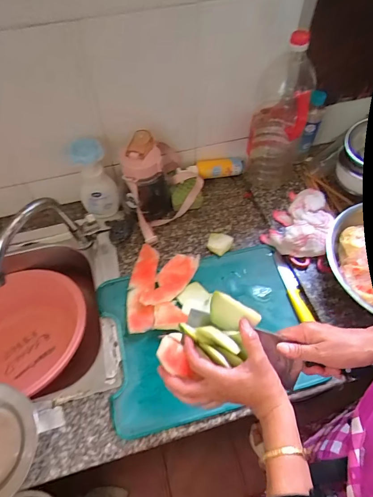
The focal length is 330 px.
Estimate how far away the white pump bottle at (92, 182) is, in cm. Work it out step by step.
Opposite edges: (80, 138), (107, 217)
True size ≈ 17.7 cm
Size in pixels = √((107 − 80)² + (217 − 138)²) = 83 px
Distance = focal length × true size / size in pixels = 330 × 17.7 / 83 = 70.4 cm
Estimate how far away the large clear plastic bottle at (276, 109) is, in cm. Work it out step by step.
Opposite edges: (302, 29), (262, 187)
True size ≈ 33.1 cm
Size in pixels = √((302 − 262)² + (187 − 29)²) = 163 px
Distance = focal length × true size / size in pixels = 330 × 33.1 / 163 = 67.0 cm
